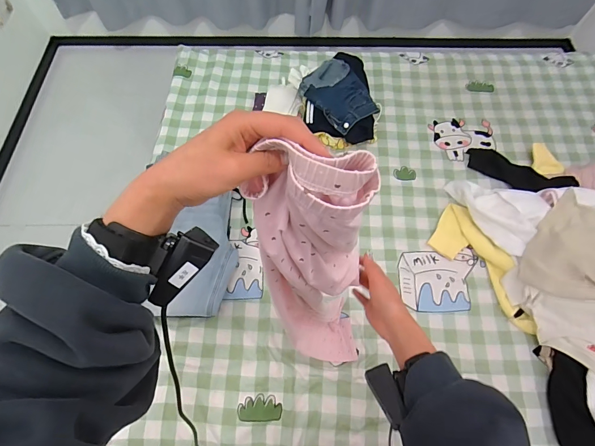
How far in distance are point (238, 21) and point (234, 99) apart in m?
0.955

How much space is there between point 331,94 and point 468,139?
1.728 ft

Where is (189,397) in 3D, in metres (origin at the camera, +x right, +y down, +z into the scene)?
(-0.272, 0.440, 0.869)

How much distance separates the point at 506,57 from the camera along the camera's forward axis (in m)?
1.416

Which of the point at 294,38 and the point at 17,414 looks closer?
the point at 17,414

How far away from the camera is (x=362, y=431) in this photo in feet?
2.850

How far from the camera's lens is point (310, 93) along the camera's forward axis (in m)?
1.240

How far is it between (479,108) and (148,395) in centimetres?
144.8

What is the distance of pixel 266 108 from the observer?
4.222 ft

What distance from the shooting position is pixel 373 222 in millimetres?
1127

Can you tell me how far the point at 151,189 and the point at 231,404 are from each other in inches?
31.58

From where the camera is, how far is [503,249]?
1.045 metres

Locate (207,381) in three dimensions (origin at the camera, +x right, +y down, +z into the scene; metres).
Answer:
(-0.234, 0.412, 0.893)

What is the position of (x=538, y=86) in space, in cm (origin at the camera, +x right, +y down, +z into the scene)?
(95.1, -54.0, 135.9)

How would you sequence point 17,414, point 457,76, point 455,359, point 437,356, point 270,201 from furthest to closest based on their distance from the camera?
point 457,76 > point 455,359 > point 437,356 > point 270,201 > point 17,414

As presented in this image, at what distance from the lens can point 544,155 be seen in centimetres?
117.9

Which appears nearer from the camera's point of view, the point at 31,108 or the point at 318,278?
the point at 318,278

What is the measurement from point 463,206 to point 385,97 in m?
0.524

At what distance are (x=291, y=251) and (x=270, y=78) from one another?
1208 mm

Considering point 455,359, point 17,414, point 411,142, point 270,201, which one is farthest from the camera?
point 411,142

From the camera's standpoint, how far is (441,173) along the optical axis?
47.47 inches

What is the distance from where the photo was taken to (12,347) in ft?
0.733

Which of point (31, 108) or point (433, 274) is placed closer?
point (433, 274)
